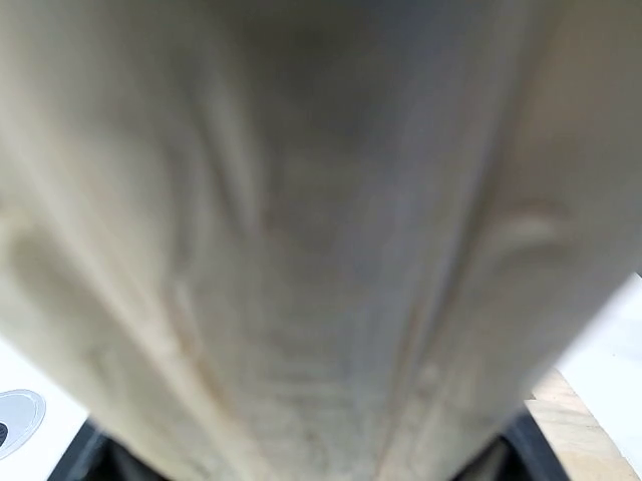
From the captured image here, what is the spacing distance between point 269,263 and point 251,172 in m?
0.015

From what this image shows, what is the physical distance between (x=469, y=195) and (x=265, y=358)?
1.47 inches

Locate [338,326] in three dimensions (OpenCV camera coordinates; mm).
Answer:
(3, 9, 44)

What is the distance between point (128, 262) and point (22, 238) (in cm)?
2.8

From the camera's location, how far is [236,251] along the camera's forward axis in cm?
4.7

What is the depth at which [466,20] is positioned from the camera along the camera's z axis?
0.138ft

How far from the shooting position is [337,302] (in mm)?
44

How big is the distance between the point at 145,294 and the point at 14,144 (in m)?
0.045

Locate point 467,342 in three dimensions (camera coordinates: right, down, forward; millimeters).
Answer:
(22, 12, 46)

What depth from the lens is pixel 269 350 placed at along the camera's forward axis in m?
0.044

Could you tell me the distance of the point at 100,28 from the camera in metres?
0.056

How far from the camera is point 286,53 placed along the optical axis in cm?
4.8

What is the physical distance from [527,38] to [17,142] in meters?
0.092

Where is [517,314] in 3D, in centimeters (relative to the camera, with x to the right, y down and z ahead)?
(3.0, 0.8, 4.7)

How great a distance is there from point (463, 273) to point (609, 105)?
0.118 feet

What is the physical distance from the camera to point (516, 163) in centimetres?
4.5

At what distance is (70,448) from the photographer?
0.171 ft

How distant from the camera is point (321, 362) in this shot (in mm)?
44
